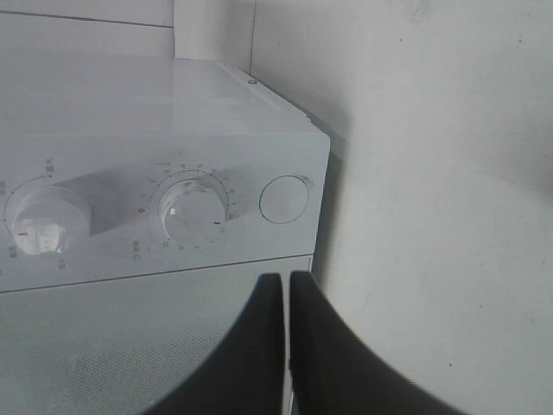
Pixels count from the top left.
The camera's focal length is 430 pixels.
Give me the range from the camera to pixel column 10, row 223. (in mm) 236 millimetres
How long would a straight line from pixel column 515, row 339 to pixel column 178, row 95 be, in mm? 267 millimetres
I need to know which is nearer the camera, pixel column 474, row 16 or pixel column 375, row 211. pixel column 474, row 16
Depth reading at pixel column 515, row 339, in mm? 172 millimetres
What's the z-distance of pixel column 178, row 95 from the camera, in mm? 331 millimetres
